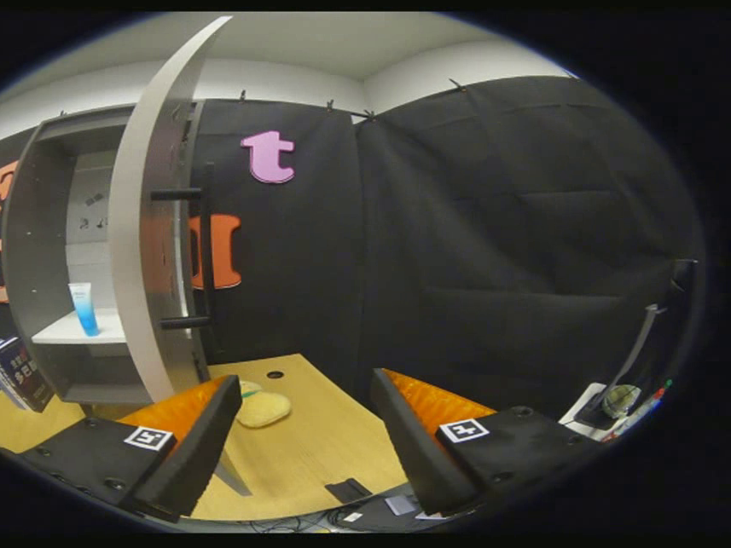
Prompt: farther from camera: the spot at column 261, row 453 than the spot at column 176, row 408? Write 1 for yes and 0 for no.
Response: 1

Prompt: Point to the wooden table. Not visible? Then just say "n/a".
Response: column 313, row 460

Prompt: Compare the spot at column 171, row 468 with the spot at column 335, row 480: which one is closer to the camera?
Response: The spot at column 171, row 468.

